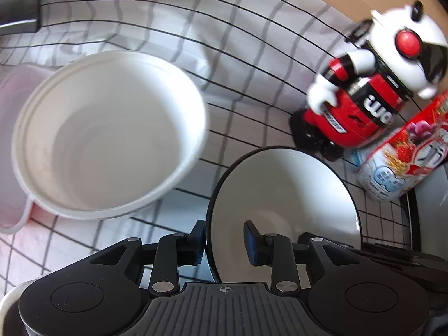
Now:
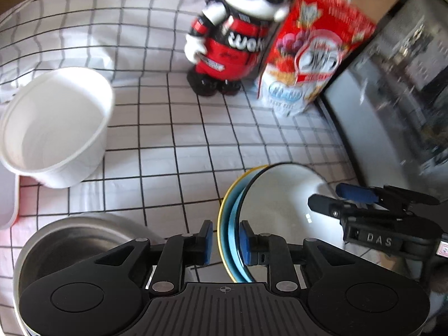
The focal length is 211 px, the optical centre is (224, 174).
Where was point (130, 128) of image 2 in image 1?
[209, 166]
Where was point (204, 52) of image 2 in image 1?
[334, 104]
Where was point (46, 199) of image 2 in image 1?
[68, 219]
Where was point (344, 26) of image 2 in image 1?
out of view
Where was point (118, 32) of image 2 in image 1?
[225, 33]
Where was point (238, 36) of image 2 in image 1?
[377, 101]
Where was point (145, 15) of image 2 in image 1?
[262, 25]
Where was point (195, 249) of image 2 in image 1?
on the gripper
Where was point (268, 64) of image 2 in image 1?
[387, 145]
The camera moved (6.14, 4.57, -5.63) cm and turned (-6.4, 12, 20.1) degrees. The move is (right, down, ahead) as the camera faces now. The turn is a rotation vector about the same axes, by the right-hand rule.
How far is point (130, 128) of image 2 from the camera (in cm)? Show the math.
Match in image 1: (209, 166)
Lens distortion: too large to triangulate
Estimated depth ~ 26.5 cm
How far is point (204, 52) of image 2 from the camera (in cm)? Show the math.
Match in image 1: (334, 104)
Lens distortion: too large to triangulate
Estimated depth ~ 24.0 cm
